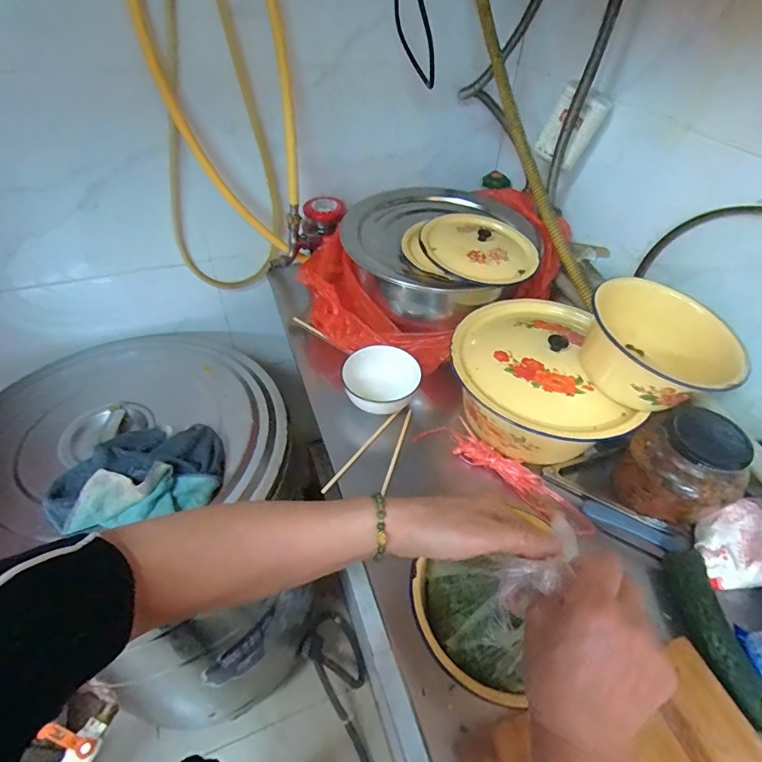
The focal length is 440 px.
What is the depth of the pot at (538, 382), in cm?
58.4
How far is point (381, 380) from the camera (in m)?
0.616
